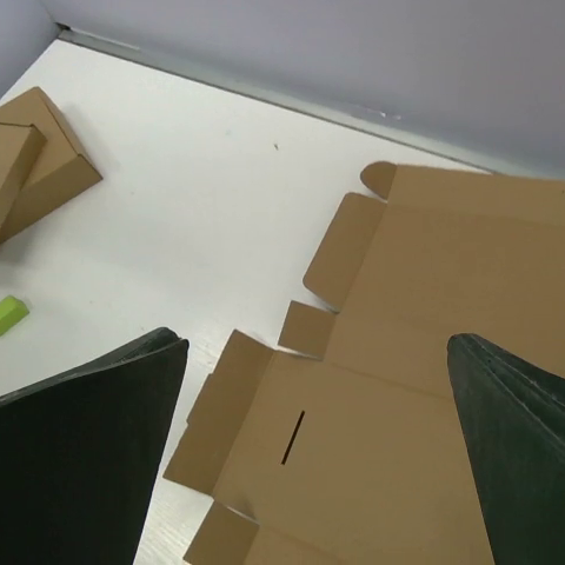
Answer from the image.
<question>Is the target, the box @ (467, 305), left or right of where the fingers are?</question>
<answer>right</answer>
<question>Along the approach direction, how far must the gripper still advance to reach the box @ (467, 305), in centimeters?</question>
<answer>24.4</answer>
